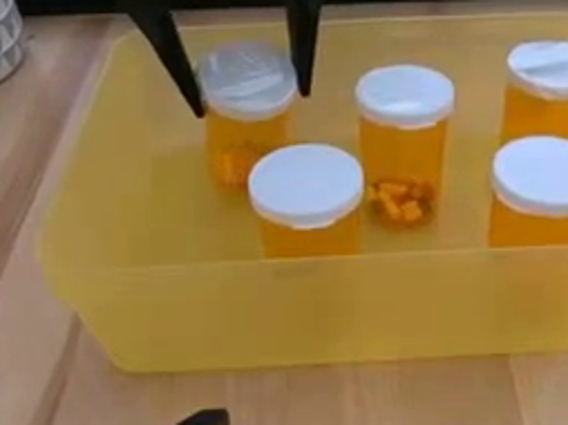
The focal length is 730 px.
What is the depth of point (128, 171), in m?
0.36
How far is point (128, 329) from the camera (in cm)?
27.8
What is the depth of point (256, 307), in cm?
27.0
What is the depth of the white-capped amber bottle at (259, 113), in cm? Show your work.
Physical size ≈ 4.0 cm
Edge pixels: (207, 118), (292, 110)
Size in pixels = sqrt((292 - 207)^2 + (118 - 110)^2) = 85 px
Depth = focal length * physical size / size in pixels = 730 * 4.0 / 85 = 34.4 cm
